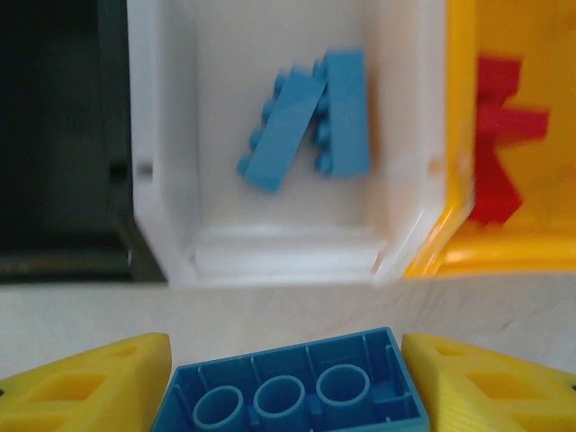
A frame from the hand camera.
Between the black container at pixel column 68, row 227 and the image centre, which has the smaller pixel x-coordinate, the object or the centre?
The object.
If the black container at pixel column 68, row 227 is the target, which direction of camera turn would correct the aim, right or left?
Left.
